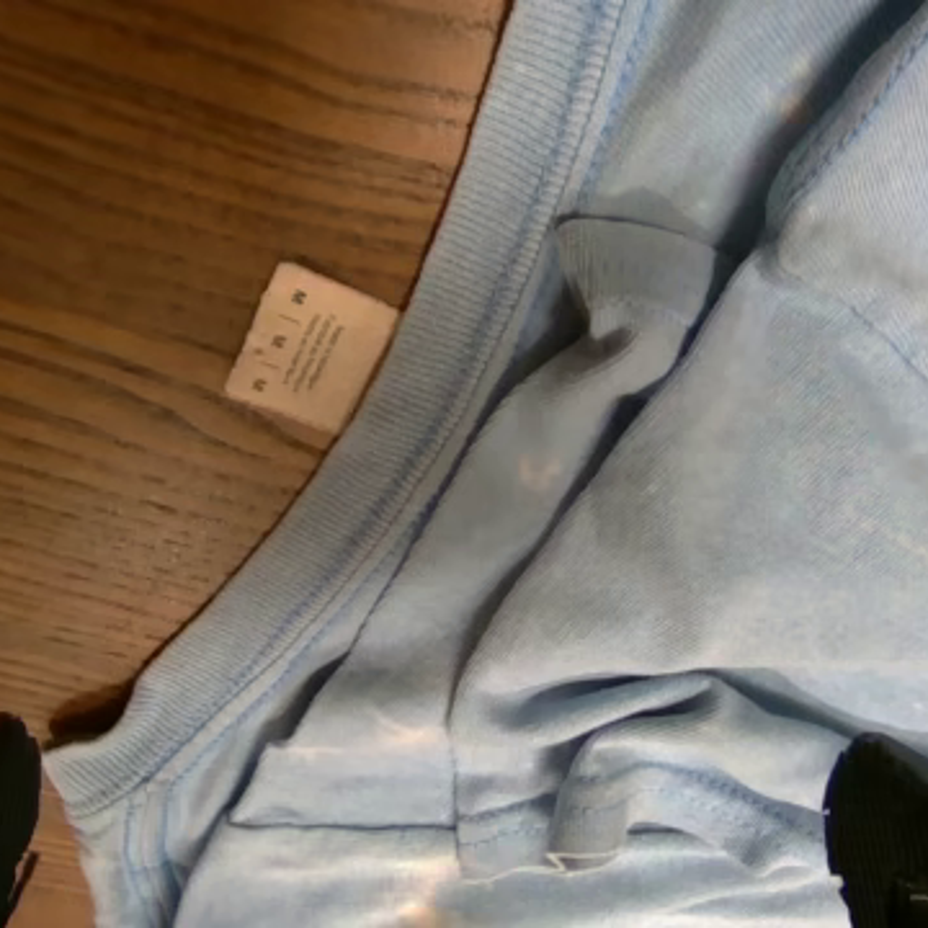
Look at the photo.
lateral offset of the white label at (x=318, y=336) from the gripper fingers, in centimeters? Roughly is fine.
Left 2cm.

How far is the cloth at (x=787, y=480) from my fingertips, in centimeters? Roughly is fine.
9cm.

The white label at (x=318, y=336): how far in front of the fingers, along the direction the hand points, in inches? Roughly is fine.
3in.

